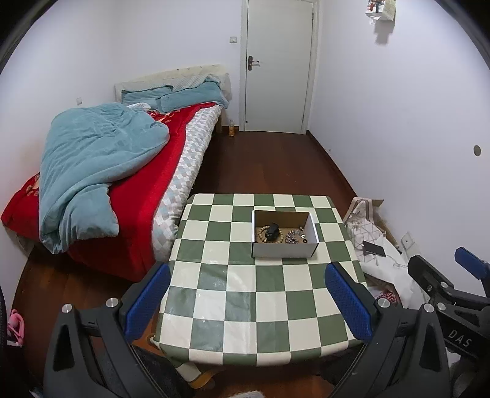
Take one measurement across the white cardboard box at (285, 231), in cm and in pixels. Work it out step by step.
Physical size ≈ 14.3 cm
Edge pixels: (284, 258), (286, 211)
Size in pixels = √((286 - 284)² + (258 - 211)²) = 47 px
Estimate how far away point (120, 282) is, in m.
0.834
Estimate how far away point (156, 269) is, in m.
0.100
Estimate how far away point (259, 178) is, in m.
1.610
